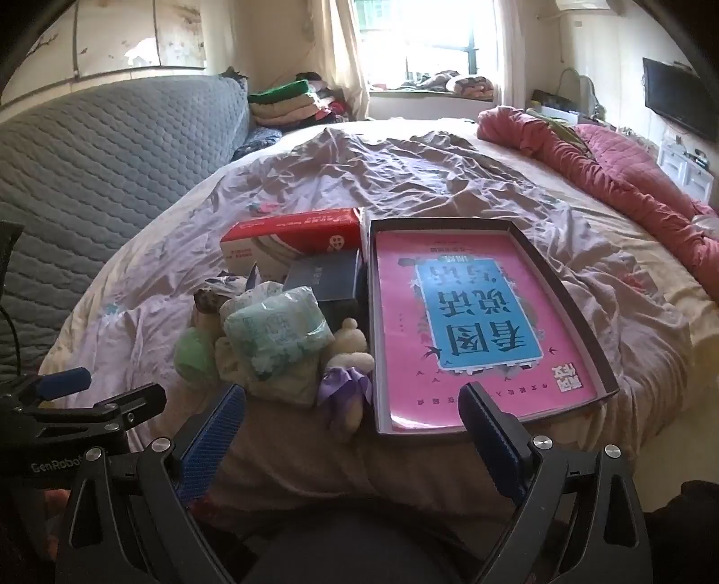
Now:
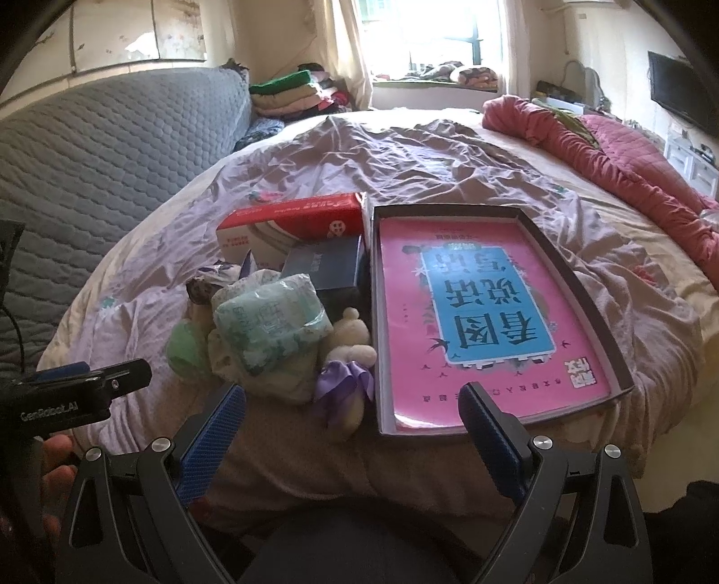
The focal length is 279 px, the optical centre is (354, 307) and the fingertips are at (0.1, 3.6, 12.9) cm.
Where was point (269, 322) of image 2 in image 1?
[275, 331]
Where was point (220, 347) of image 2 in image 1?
[229, 354]
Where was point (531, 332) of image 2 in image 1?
[520, 339]
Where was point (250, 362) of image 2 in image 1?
[259, 368]
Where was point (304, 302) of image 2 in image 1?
[307, 312]
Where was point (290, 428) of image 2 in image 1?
[295, 430]
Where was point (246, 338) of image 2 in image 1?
[255, 346]
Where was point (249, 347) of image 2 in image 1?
[257, 354]
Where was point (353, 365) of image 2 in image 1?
[353, 371]
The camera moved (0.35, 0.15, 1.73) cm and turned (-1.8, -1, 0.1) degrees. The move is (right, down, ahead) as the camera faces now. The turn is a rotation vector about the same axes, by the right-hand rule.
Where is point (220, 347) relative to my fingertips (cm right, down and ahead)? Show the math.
Same point in image 1: (229, 354)
Lens distortion: too large to triangulate
Estimated depth ≈ 20.2 cm
Right of the camera ≈ -10.6 cm
Down from the camera ≈ 3.2 cm
From the fingertips = (right, down, depth) - fingertips = (-10.6, 3.2, 20.2) - (0.1, 3.6, 12.9) = (-10.7, -0.4, 7.3) cm
Between the fingers? no
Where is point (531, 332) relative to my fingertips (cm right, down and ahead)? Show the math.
Same point in image 1: (520, 339)
Lens distortion: too large to triangulate
Estimated depth ≈ 22.3 cm
Right of the camera ≈ 16.7 cm
Down from the camera ≈ 2.3 cm
From the fingertips = (right, down, depth) - fingertips = (16.7, 2.3, 22.3) - (0.1, 3.6, 12.9) = (16.6, -1.3, 9.4) cm
Between the fingers? no
